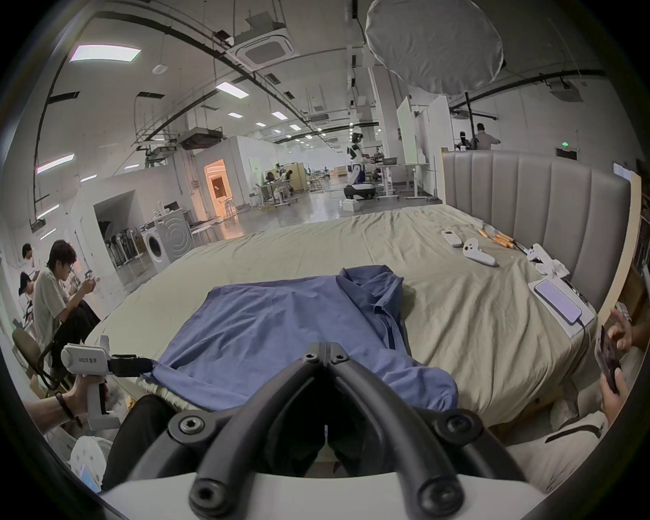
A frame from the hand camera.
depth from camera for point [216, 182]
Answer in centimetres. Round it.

671 cm.

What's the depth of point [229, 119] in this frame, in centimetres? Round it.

584 cm.

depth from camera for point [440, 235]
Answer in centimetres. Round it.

70 cm.

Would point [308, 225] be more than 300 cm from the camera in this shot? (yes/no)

No.

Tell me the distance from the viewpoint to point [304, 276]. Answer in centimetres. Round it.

62 cm.

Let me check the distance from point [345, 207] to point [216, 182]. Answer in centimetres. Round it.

617 cm.

